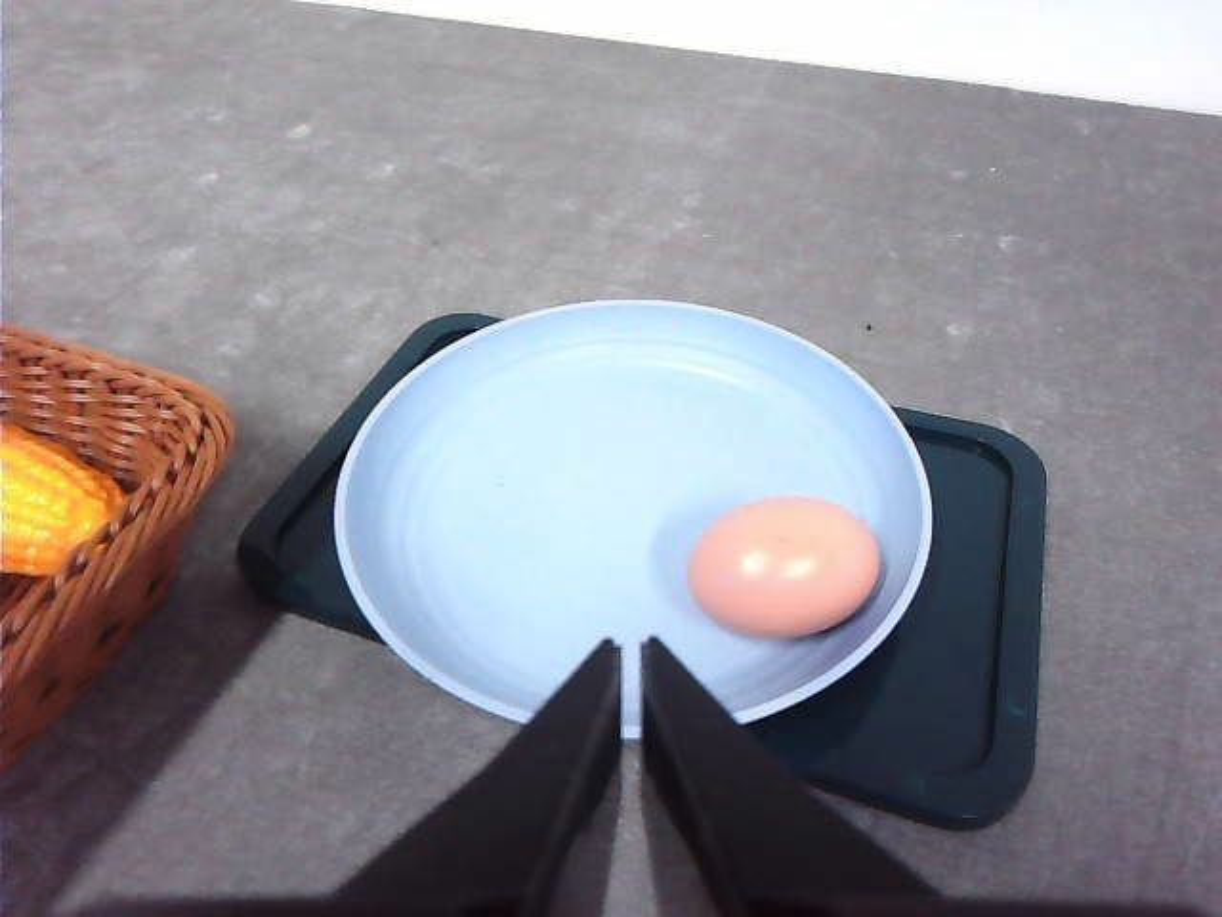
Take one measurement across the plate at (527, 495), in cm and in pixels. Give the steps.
True span ≈ 19.2 cm
Opposite edges: (335, 511), (930, 511)
Span in pixels = 930 − 335 = 595 px
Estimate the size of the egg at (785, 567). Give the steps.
True span ≈ 5.8 cm
Opposite edges: (688, 567), (879, 567)
Span in pixels = 879 − 688 = 191 px
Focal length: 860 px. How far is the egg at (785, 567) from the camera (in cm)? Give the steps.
Distance from the camera = focal length × true span ÷ span in pixels = 860 × 5.8 ÷ 191 = 26.1 cm
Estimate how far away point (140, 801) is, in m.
0.25
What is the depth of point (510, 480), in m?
0.32
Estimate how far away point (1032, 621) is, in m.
0.28
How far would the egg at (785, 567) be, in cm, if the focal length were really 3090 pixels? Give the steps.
Distance from the camera = focal length × true span ÷ span in pixels = 3090 × 5.8 ÷ 191 = 93.8 cm
